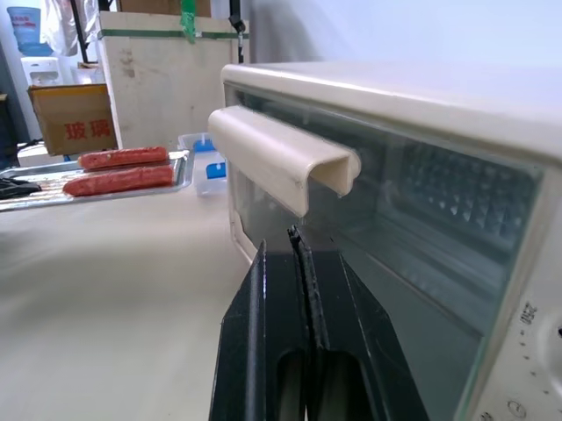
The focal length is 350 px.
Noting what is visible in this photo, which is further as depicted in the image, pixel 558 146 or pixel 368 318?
pixel 558 146

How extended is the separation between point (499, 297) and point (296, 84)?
0.15m

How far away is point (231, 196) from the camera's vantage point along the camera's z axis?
0.35 metres

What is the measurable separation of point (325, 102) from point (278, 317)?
0.15 metres

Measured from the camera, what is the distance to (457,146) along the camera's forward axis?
12.9 cm

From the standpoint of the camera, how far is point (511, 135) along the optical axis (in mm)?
109

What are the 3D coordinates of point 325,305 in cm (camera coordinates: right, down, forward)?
(0.9, 1.8, 6.4)

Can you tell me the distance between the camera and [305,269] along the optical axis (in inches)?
2.84

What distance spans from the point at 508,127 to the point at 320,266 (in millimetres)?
83

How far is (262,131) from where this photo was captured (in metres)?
0.19

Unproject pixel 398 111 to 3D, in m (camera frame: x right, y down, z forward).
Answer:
(0.052, -0.042, 0.147)

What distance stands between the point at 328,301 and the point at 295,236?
0.02 m

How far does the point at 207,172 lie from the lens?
504 millimetres

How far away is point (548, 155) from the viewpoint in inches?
4.05

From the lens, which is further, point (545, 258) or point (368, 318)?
point (545, 258)

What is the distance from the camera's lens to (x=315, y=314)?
0.06m

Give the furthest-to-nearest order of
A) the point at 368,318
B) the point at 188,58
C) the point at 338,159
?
the point at 188,58 → the point at 338,159 → the point at 368,318

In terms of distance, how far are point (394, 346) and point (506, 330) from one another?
9.7 cm

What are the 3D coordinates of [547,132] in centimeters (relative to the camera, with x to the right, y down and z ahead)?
(7.9, -2.3, 10.0)

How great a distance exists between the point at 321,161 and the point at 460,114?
53 mm

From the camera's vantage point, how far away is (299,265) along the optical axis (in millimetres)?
75

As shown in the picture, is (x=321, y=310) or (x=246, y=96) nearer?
(x=321, y=310)

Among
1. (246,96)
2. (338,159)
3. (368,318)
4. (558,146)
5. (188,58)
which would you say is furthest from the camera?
(188,58)
